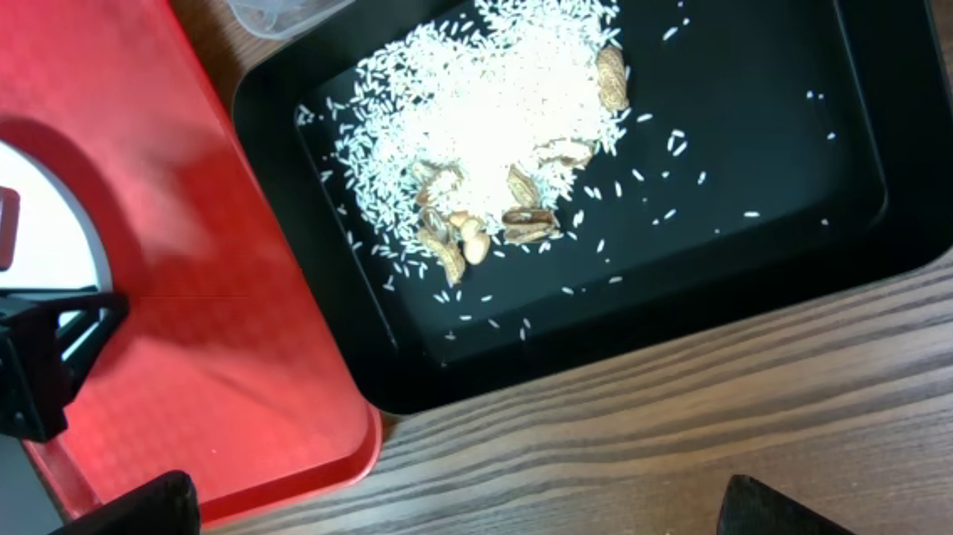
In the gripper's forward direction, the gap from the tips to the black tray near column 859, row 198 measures 16.1 cm.
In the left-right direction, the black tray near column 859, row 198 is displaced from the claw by 17.3 cm right.
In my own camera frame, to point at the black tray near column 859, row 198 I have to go up.
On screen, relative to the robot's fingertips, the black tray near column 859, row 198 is higher.
